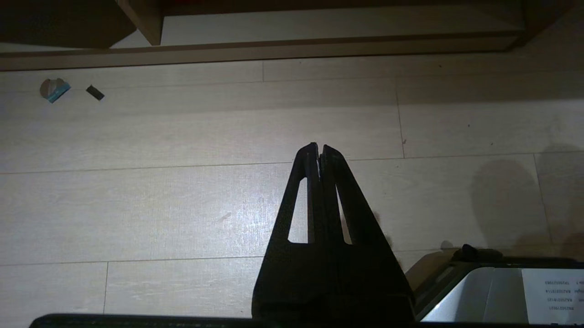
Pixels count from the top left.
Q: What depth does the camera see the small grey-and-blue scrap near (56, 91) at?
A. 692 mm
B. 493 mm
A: A. 692 mm
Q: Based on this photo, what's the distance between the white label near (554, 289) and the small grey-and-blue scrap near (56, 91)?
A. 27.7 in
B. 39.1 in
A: B. 39.1 in
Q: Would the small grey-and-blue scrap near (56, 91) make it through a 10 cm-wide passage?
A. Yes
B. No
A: A. Yes
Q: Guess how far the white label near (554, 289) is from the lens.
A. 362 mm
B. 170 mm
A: A. 362 mm
